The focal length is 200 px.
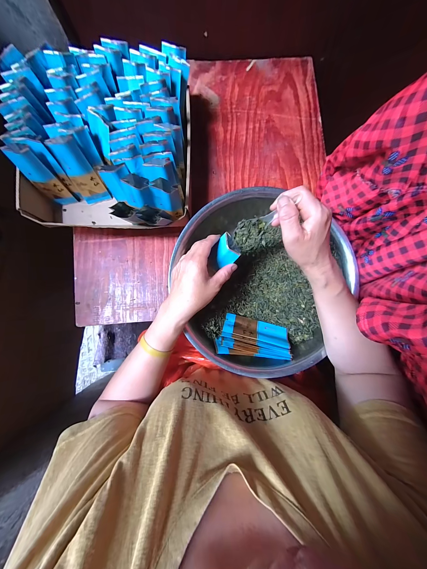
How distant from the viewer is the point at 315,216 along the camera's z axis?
9.80 inches

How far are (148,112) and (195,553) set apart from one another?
57.5 centimetres

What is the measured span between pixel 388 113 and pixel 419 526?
1.399 feet

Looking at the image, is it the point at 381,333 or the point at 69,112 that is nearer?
the point at 381,333

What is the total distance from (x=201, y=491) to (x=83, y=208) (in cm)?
53.9

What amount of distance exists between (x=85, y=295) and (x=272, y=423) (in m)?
0.431

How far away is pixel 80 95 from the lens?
37.1 centimetres

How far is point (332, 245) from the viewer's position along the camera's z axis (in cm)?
38.5

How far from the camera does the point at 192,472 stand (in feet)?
0.671

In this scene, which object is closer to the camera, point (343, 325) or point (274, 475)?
point (274, 475)

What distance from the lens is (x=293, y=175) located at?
48.3 cm

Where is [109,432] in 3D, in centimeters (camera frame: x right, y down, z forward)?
(-13.1, 18.7, 25.3)

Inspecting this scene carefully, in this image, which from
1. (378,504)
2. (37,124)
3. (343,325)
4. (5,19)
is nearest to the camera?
(378,504)

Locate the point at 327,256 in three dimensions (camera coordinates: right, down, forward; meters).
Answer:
(0.158, -0.039, 0.277)

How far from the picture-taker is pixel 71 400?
2.296ft

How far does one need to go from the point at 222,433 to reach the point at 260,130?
2.028 ft

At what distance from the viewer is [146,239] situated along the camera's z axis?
1.514 feet

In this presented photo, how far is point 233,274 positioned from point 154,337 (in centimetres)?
19.4

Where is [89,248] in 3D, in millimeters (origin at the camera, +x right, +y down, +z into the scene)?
(-279, -81, 452)

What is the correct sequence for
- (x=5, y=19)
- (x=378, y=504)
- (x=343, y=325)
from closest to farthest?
(x=378, y=504), (x=343, y=325), (x=5, y=19)

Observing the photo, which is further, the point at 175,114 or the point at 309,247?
the point at 175,114

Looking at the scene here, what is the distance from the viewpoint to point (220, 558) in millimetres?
158

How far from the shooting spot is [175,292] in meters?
0.314
